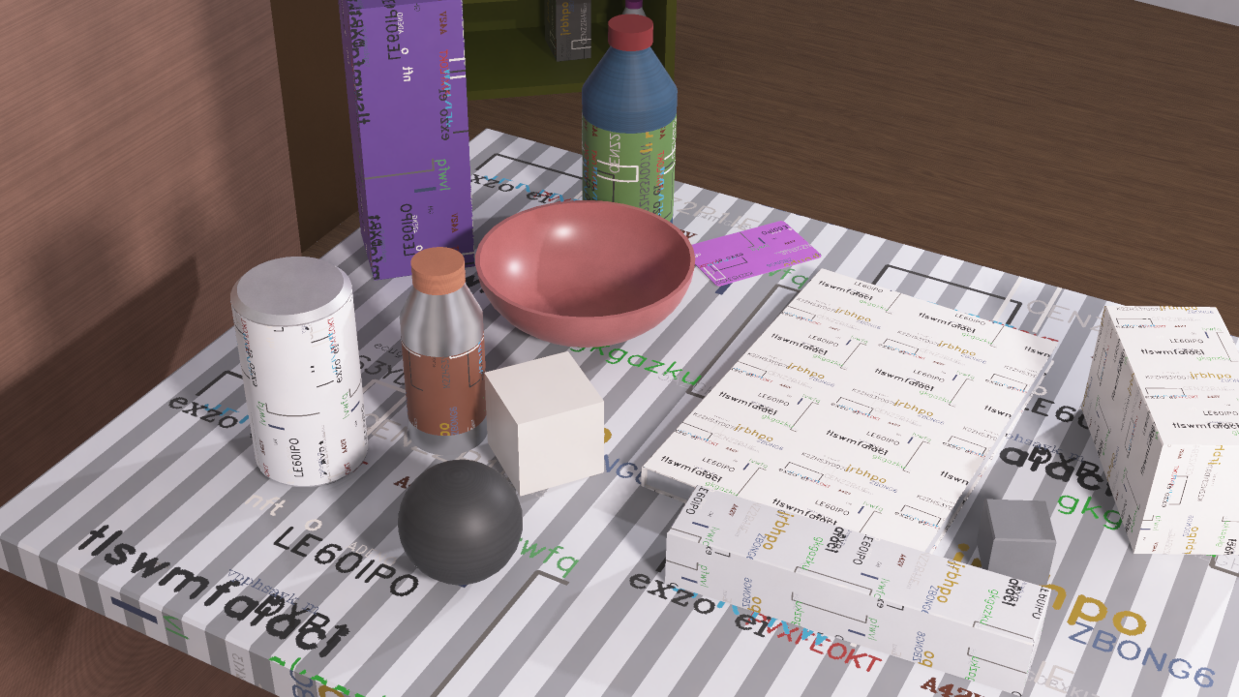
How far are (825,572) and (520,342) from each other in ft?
1.01

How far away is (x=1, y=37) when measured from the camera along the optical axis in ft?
3.64

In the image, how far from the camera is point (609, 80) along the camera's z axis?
1.08 m

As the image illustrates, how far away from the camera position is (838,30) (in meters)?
3.05

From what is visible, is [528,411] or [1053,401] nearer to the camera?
[528,411]

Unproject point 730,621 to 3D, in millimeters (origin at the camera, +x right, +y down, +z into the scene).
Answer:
(59, 145, 858)

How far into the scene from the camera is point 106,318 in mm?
1288

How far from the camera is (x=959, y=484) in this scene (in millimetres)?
926

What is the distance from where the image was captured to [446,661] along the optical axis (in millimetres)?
833

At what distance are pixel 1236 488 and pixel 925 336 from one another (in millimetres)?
232

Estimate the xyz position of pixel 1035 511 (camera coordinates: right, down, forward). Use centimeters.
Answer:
(22.6, 8.9, 88.1)

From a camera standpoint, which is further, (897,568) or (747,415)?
(747,415)

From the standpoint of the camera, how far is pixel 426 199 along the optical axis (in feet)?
3.58

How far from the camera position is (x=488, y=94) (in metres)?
2.80

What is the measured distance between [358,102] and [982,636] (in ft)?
1.68

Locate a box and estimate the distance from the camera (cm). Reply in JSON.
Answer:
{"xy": [1168, 426], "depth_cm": 87.0}

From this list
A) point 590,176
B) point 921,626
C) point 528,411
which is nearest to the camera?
point 921,626

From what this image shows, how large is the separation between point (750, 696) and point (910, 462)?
0.641ft
